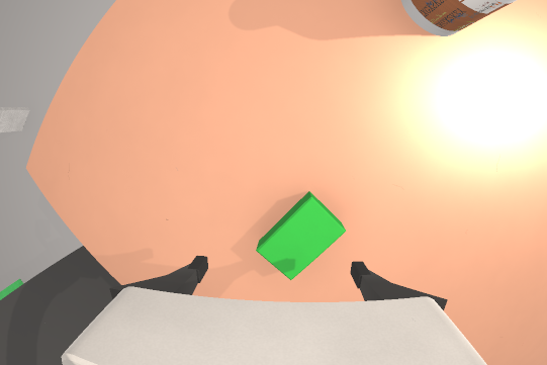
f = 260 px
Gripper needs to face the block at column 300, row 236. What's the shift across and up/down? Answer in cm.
The move is 1.4 centimetres right and 0.6 centimetres up.

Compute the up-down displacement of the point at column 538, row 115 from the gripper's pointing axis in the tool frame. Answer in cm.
You need 12.1 centimetres up.

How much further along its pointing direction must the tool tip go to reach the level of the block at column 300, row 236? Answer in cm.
The block at column 300, row 236: 3.5 centimetres.

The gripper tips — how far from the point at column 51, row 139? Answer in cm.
Estimated at 26.6 centimetres.

